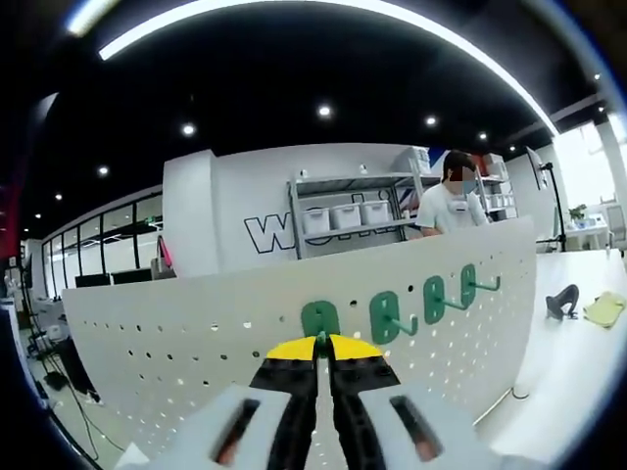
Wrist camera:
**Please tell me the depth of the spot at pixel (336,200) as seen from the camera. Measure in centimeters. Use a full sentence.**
From where the picture was taken, the spot at pixel (336,200) is about 270.4 centimeters away.

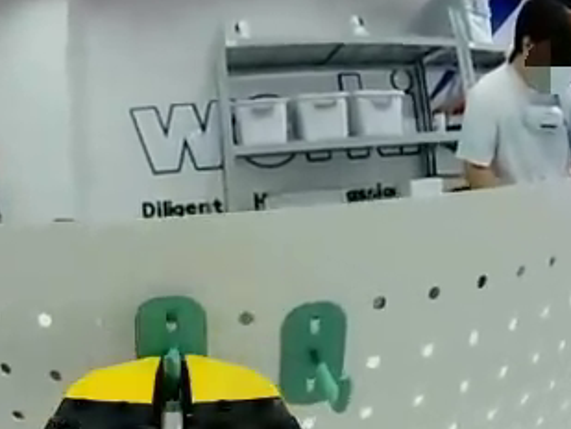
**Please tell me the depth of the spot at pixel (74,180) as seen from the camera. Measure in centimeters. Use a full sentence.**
From where the picture was taken, the spot at pixel (74,180) is about 217.1 centimeters away.

